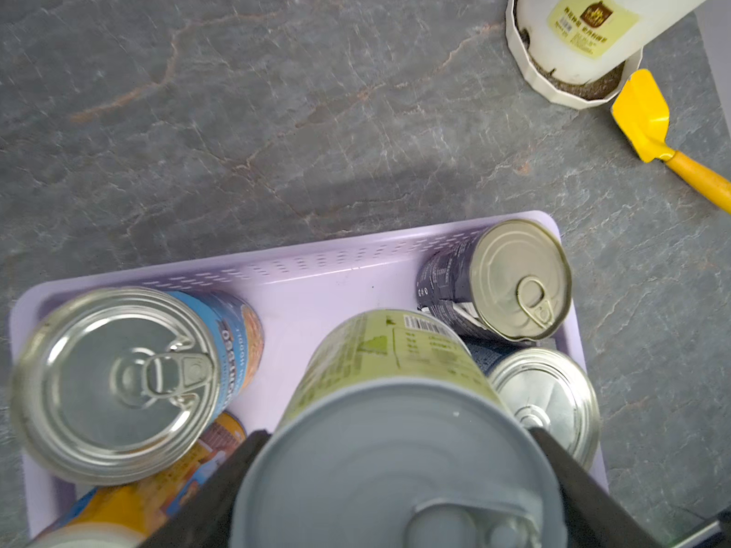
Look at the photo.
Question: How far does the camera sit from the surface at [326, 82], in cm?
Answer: About 30 cm from the camera.

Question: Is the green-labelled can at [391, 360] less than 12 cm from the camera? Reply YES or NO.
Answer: YES

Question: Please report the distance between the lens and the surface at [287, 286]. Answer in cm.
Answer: Estimated at 28 cm.

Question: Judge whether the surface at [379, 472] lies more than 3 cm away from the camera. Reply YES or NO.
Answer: YES

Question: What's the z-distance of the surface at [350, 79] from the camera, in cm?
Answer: About 30 cm from the camera.

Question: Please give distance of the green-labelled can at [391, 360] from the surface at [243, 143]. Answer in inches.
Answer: Best guess: 11 in.

